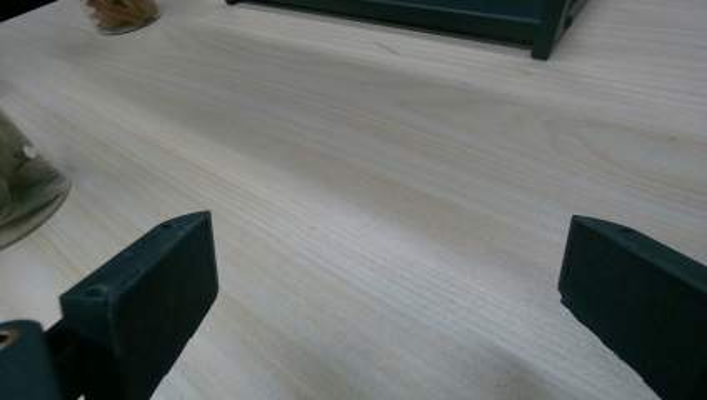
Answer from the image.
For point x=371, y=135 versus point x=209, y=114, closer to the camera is point x=371, y=135.
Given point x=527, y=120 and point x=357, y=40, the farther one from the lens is point x=357, y=40.
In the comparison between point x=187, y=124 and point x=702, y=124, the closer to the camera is point x=702, y=124.
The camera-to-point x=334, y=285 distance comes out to 13.4 cm.
